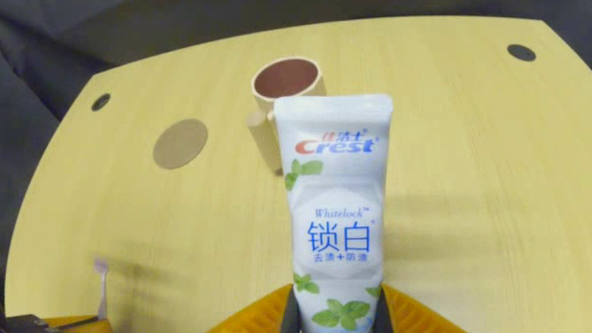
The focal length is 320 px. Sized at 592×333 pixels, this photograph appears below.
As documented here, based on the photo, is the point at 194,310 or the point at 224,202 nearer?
the point at 194,310

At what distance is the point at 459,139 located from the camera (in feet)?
1.108

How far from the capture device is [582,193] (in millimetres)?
247

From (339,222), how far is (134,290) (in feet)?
1.034

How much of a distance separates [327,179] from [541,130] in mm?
378

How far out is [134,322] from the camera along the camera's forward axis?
0.275 meters

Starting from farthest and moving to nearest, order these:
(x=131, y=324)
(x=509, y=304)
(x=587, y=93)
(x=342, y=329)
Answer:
1. (x=587, y=93)
2. (x=131, y=324)
3. (x=509, y=304)
4. (x=342, y=329)

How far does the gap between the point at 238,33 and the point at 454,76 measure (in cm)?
42.5

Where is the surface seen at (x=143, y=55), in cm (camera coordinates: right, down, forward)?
(-36.2, -28.5, 61.2)

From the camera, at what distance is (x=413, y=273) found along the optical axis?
257 millimetres

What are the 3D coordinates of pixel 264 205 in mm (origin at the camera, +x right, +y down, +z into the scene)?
(-36, 49, 339)

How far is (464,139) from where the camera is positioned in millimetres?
336

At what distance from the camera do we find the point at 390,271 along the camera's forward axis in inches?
10.39

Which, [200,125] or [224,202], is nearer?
[224,202]

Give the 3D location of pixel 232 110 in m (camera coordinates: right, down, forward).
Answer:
(-0.097, -0.094, 0.453)

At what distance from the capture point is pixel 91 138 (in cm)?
49.2

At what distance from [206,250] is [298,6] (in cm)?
49.0

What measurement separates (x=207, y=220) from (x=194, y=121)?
196 millimetres

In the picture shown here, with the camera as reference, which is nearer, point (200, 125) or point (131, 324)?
point (131, 324)

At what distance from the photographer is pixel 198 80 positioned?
1.733 feet

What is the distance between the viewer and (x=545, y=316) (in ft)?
0.620

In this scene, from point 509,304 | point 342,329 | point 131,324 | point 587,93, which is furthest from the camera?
point 587,93

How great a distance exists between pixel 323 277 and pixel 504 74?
18.54 inches
